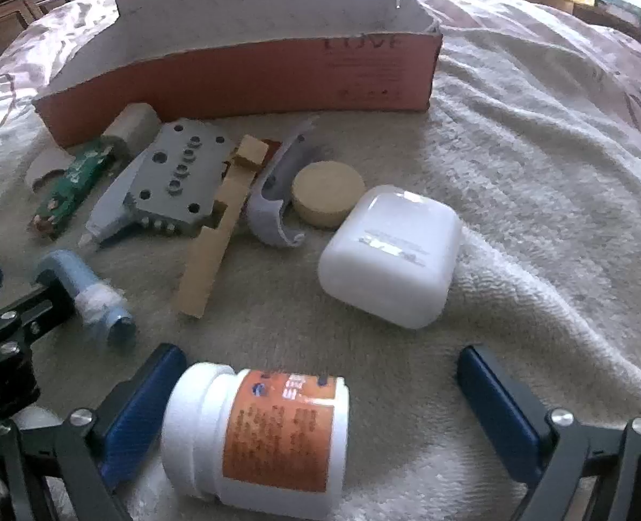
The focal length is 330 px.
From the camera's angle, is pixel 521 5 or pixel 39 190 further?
pixel 521 5

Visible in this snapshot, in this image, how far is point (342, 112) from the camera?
7.09 inches

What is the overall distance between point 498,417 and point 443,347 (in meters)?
0.035

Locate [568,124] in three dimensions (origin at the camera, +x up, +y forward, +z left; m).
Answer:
(0.101, 0.179, -0.187)

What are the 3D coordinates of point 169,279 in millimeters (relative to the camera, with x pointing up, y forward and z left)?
(-8, 124, 61)

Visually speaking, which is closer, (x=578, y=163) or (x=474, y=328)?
(x=474, y=328)

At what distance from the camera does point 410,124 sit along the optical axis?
6.83 inches

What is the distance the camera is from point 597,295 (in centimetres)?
11.3

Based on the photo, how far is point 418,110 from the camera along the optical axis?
17.9 centimetres

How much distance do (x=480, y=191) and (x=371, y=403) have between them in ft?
0.365

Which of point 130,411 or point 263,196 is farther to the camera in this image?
point 263,196

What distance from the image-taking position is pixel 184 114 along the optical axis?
176 mm

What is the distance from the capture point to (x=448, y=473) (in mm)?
82

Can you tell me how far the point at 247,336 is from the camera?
4.40 inches

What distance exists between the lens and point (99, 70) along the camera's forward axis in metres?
0.218

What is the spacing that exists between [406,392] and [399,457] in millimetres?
22

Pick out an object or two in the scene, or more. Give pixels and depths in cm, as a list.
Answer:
- towel [548,186]: 14.8 cm
- red box [248,79]: 15.8 cm
- white bottle [259,439]: 6.2 cm

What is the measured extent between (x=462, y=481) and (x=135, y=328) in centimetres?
12.9
